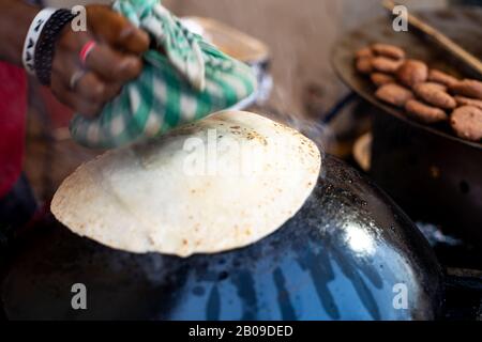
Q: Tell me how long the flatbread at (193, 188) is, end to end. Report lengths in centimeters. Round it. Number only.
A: 26
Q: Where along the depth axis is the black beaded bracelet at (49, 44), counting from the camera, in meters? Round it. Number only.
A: 0.77
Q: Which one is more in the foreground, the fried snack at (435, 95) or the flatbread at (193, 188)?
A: flatbread
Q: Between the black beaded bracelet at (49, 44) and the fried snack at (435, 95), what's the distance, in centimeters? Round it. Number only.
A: 54
